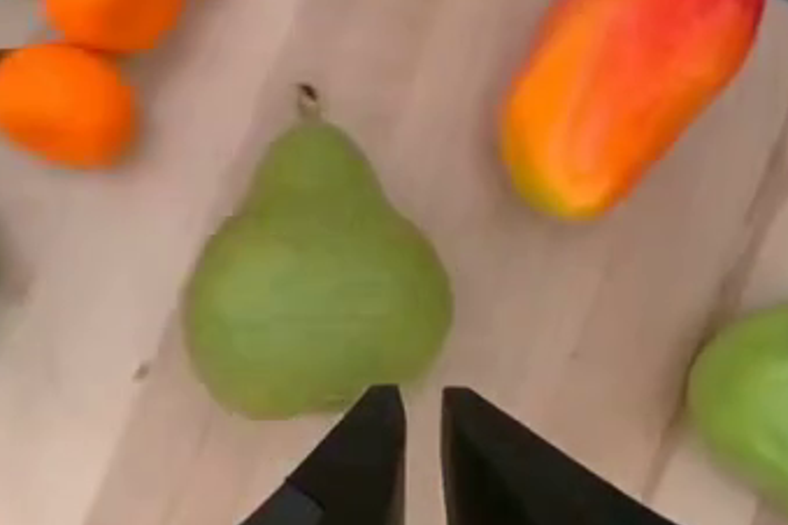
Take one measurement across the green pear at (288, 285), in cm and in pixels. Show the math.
Physical size ≈ 7.1 cm
Endpoints: (192, 358), (393, 207)
Size in pixels = sqrt((393 - 192)^2 + (358 - 207)^2) = 251 px
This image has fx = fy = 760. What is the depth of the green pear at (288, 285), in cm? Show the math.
Depth = focal length * physical size / size in pixels = 760 * 7.1 / 251 = 21.5 cm
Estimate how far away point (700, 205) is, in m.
0.28
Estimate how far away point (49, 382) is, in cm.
25.8
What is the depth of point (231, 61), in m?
0.26
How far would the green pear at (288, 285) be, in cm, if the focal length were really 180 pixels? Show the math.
Depth = focal length * physical size / size in pixels = 180 * 7.1 / 251 = 5.1 cm
